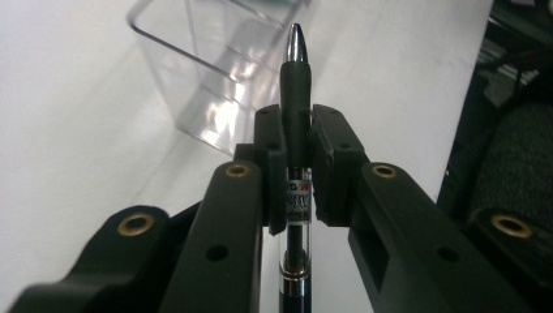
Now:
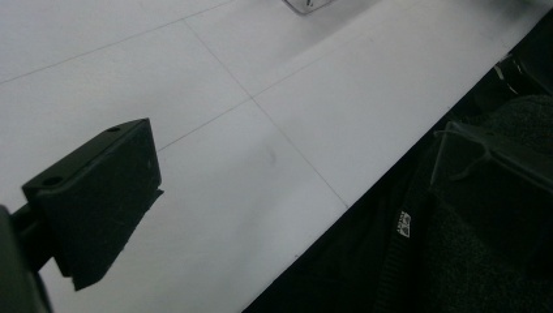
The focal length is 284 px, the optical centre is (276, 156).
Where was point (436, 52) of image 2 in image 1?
[401, 120]
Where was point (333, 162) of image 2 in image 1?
out of view
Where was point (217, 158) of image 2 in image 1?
out of view
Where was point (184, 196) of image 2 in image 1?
out of view
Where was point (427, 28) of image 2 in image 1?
[382, 88]
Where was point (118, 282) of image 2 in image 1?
out of view
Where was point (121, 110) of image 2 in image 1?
out of view
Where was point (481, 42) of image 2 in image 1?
[443, 74]
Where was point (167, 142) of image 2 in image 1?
out of view
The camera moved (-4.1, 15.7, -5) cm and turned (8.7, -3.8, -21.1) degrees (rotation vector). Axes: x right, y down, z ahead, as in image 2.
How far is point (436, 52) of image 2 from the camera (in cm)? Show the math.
In image 1: (401, 120)
Lens distortion: small
Without the rotation = (401, 120) rotated by (-8.7, 3.8, 21.1) degrees = (421, 215)
Disparity in y = 215 - 52 = 163 px
Pixels from centre = 215 - 156 = 59 px
Depth = (focal length · move down - pixels from centre · move ahead) / disparity = (284 · 15.7 - 59 · (-5)) / 163 = (4458.8 - (-295)) / 163 = 4753.8 / 163 = 29.2 cm
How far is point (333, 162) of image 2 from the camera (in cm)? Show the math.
In image 1: out of view, so can't triangulate
Depth by eye ≈ 20.8 cm
